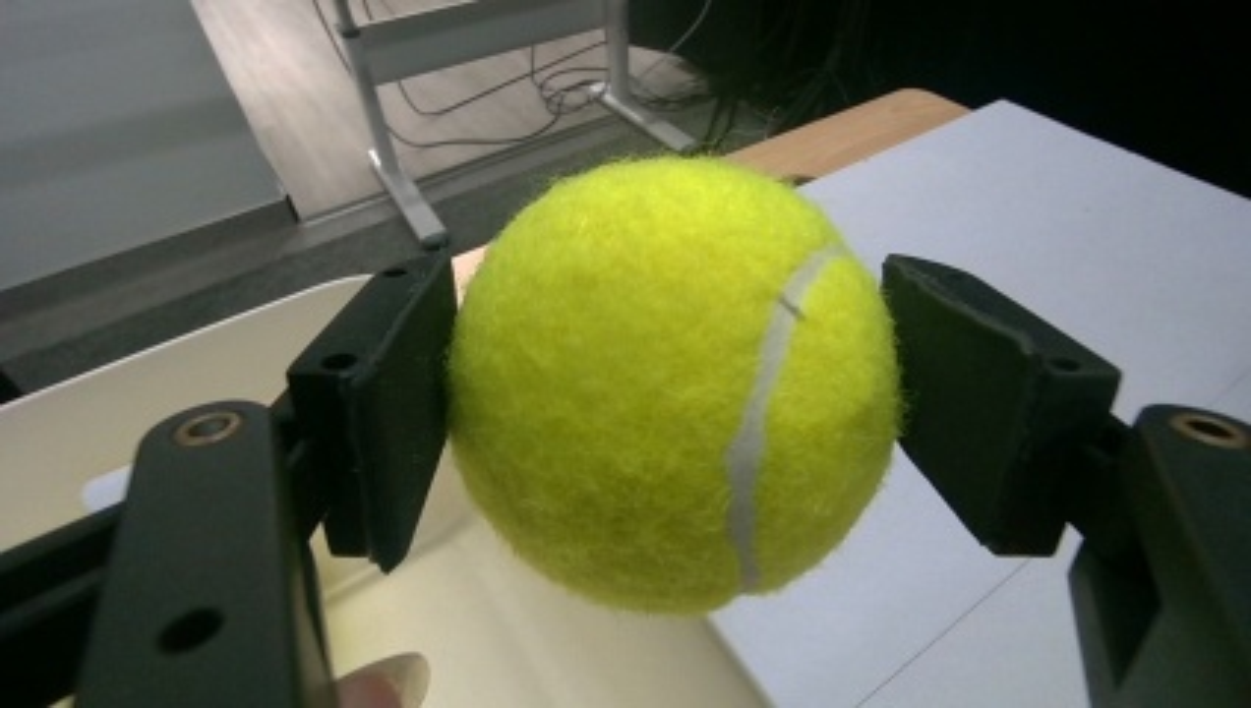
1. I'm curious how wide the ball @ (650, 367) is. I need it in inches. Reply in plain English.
I'd estimate 2.6 in.
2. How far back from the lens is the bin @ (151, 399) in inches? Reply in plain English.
I'd say 8.2 in.
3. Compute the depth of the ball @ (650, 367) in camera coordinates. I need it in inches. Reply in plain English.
Roughly 3.2 in.
